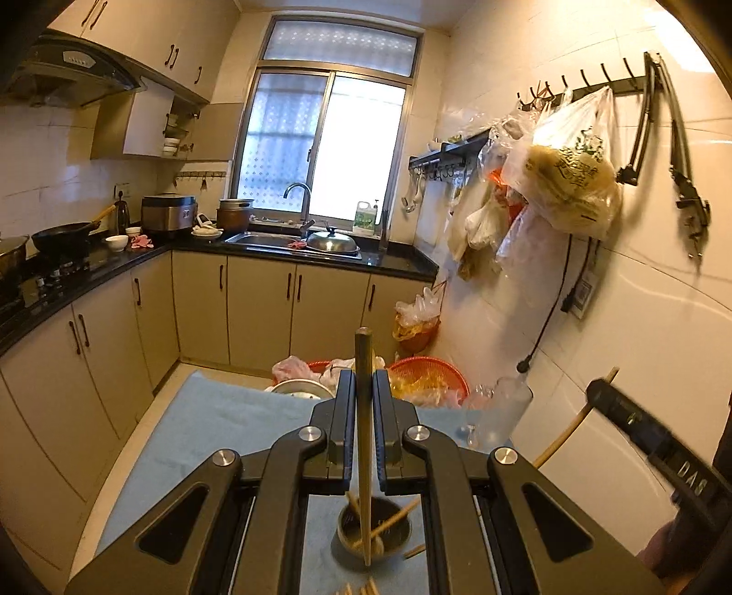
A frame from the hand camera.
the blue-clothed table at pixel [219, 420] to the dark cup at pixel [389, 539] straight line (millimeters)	348
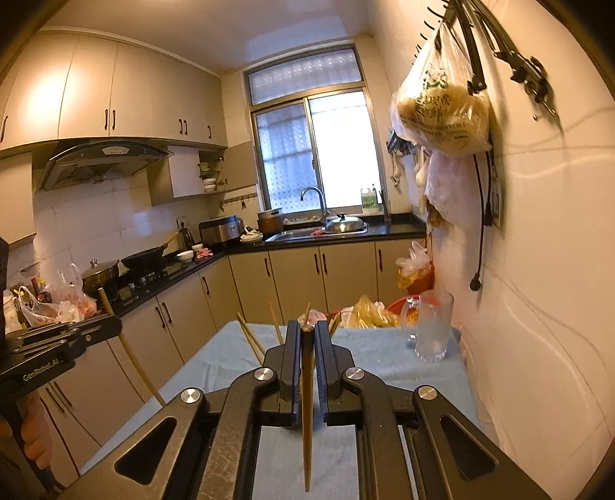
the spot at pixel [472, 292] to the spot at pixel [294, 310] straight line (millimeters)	1312
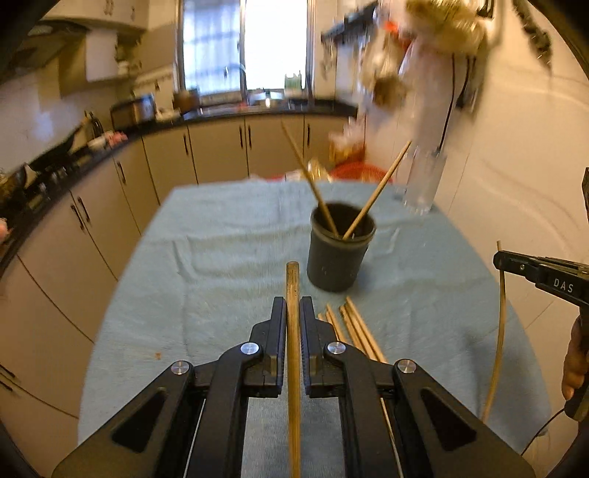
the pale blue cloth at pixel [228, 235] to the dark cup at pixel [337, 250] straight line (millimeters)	217
